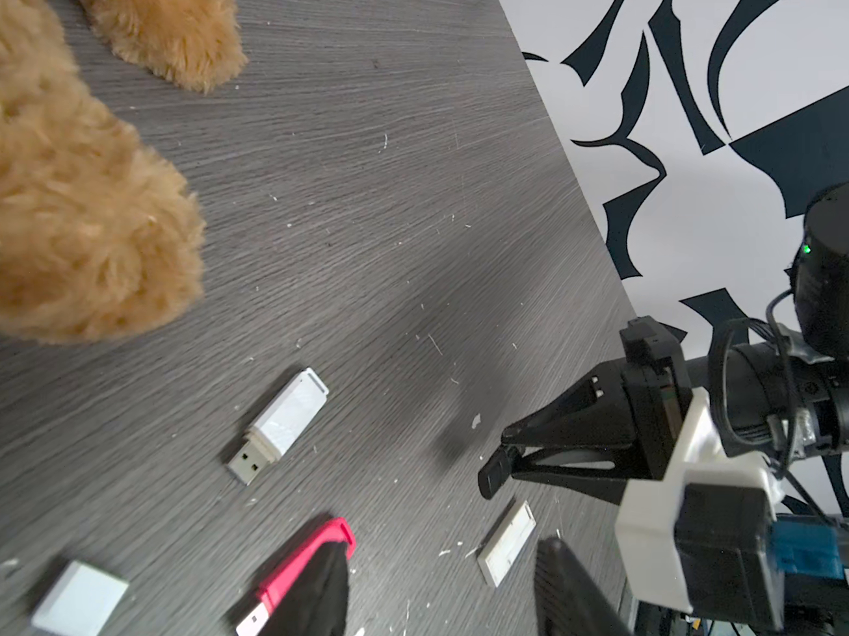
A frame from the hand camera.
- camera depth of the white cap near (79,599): 5.2 in
